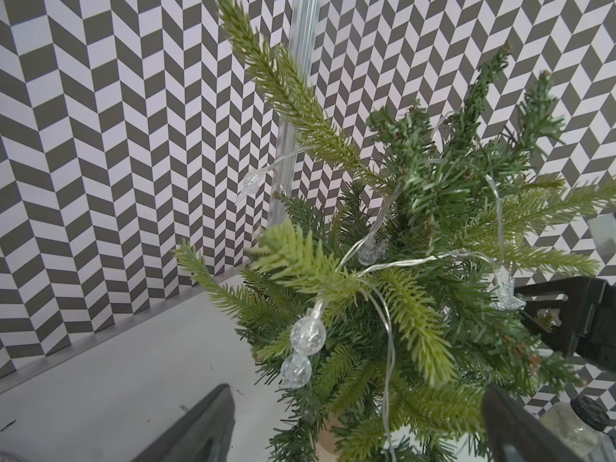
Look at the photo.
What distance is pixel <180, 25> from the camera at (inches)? Roughly 13.4 inches.
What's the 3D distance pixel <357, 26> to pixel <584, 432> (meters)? approx 0.685 meters
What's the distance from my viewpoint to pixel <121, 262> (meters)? Close to 0.399 meters.
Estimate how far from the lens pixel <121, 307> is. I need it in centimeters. The camera is 42.5 centimeters from pixel <121, 307>.
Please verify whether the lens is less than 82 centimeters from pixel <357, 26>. yes
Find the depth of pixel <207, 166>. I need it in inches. I'd say 17.8 inches.
